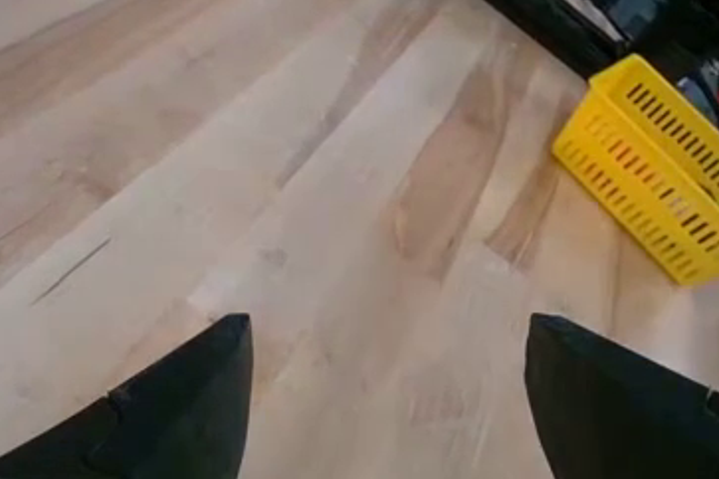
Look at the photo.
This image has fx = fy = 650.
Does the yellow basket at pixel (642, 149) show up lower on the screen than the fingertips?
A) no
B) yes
A)
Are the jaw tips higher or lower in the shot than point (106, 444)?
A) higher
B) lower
A)
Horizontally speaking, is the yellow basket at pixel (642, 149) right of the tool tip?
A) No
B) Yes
B)
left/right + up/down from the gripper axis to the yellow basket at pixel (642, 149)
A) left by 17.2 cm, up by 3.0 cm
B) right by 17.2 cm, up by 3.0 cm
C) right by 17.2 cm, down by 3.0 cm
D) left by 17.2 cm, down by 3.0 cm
C)
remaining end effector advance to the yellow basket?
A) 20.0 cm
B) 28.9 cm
B)
